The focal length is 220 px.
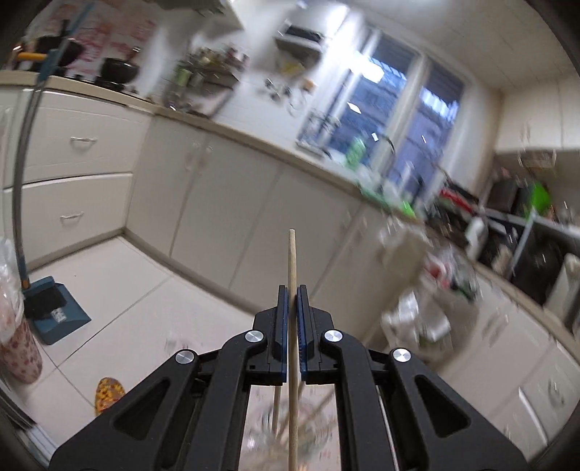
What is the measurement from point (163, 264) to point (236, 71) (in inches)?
52.11

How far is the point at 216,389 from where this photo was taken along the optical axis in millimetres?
51

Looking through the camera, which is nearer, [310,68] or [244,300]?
[244,300]

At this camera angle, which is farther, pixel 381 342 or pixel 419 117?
pixel 419 117

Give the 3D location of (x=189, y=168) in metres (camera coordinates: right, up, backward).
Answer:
(-0.464, 0.318, -0.941)

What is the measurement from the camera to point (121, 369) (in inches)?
18.88

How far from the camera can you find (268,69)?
1.244 m

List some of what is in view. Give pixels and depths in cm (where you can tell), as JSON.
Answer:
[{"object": "wooden chopstick", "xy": [292, 254]}, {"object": "glass jar", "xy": [311, 429]}, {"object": "cluttered counter", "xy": [453, 217], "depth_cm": 106.0}]

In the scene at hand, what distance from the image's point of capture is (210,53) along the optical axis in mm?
1130

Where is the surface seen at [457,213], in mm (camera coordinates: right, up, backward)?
(1000, 134, -1045)

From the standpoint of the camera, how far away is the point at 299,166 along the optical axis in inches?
34.87

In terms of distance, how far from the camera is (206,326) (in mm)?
882

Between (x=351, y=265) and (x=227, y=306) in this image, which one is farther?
(x=227, y=306)

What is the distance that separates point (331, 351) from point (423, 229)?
3.230 ft

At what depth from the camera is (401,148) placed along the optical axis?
1402mm

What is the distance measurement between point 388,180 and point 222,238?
1.173 metres

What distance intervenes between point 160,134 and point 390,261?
1.223 meters

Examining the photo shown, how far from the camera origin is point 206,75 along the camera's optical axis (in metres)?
1.167
